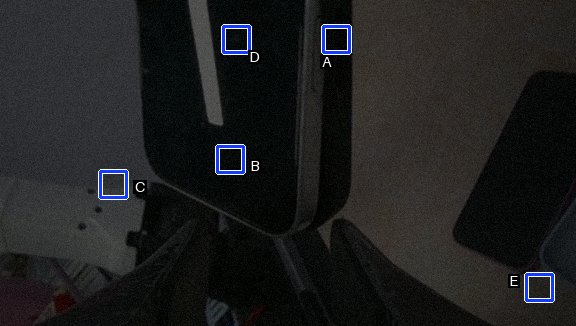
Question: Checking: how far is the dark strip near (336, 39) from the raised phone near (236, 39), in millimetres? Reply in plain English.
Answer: roughly 27 millimeters

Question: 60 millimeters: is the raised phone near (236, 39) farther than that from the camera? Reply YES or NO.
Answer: YES

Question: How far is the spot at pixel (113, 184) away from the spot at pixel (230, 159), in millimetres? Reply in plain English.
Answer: About 692 millimeters, straight-line.

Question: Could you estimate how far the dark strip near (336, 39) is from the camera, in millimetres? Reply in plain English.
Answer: Roughly 125 millimeters.

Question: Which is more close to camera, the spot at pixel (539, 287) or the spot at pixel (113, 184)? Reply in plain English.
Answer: The spot at pixel (539, 287), I think.

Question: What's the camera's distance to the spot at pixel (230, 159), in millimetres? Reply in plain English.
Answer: Close to 149 millimeters.

